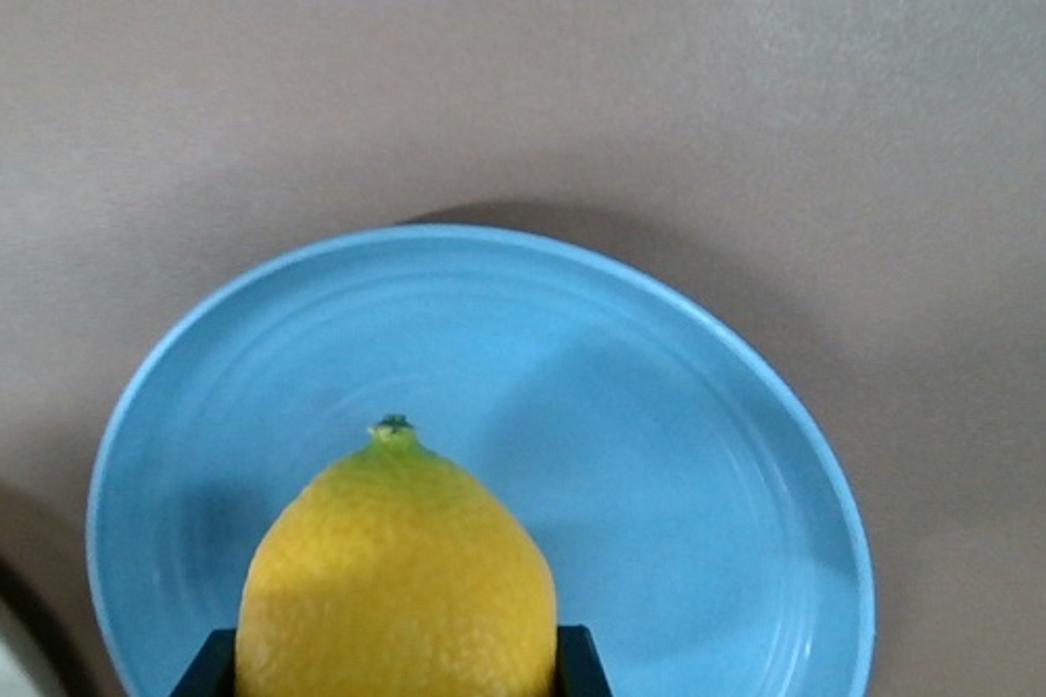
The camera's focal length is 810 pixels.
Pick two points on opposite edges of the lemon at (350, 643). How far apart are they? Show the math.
Physical size ≈ 5.7 cm
Edge pixels: (236, 643), (556, 643)
Size in pixels = 556 - 236 = 320 px
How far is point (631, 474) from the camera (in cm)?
20.6
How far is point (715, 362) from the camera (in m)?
0.187
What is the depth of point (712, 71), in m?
0.183
